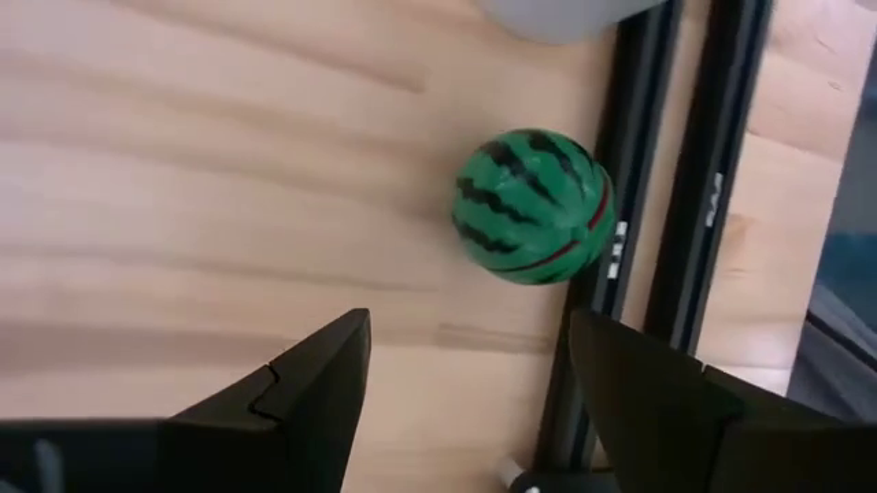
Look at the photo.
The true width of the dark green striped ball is 0.060 meters.
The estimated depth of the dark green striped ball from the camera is 0.155 meters.
